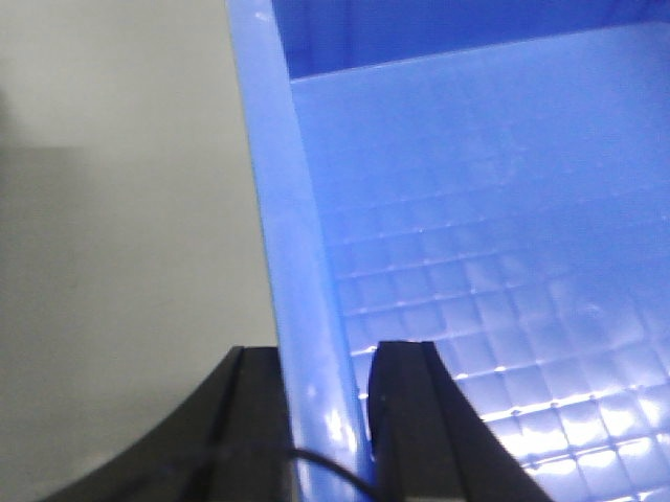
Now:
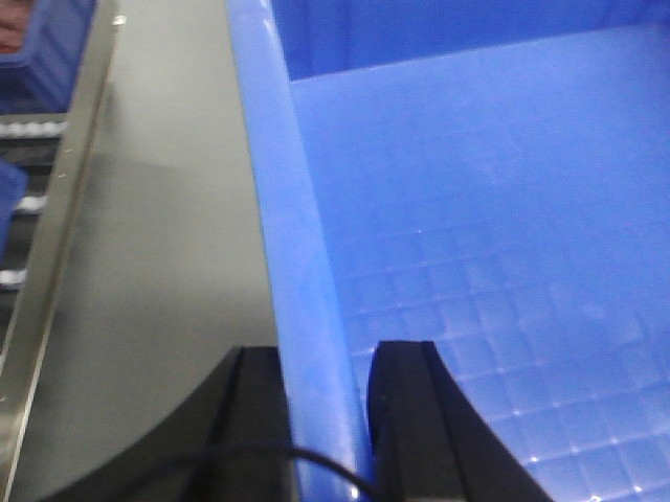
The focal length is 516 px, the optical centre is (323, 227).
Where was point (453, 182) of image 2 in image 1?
[455, 181]
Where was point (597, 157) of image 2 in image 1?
[600, 156]
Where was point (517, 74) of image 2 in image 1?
[520, 73]
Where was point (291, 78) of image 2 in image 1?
[291, 78]
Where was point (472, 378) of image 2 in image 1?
[472, 377]
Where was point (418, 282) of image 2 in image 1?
[419, 282]
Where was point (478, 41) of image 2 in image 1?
[481, 39]
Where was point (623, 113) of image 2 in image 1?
[626, 112]
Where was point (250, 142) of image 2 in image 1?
[251, 140]
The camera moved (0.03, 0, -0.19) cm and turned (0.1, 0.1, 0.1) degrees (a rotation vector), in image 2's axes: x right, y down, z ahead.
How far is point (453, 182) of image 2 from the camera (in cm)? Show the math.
Same point in image 1: (455, 181)
Lens distortion: small
Corrected for the turn = (455, 181) rotated by (-0.1, -0.1, -0.1) degrees = (454, 182)
Shift in x = 454 - 453 = 1 px, too small to triangulate
Depth by eye ≈ 31.1 cm
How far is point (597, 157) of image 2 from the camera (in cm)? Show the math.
Same point in image 1: (600, 156)
Lens distortion: small
Corrected for the turn = (600, 156) rotated by (-0.1, -0.1, -0.1) degrees = (599, 157)
Shift in x = 599 - 597 = 2 px, too small to triangulate
Depth by eye ≈ 32.8 cm
